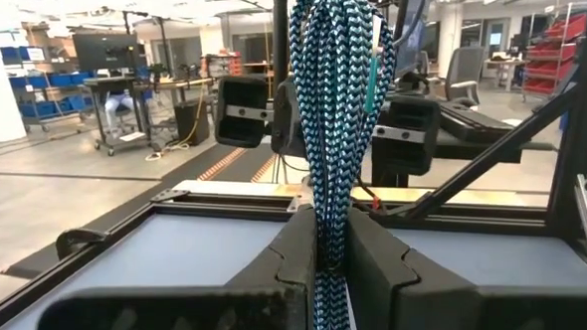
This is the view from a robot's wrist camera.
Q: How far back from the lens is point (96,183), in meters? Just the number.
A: 3.374
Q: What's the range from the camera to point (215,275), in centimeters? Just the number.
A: 50.1
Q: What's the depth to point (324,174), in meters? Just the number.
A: 0.096
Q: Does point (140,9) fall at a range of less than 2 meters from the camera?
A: No.
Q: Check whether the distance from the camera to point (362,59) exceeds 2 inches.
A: Yes.
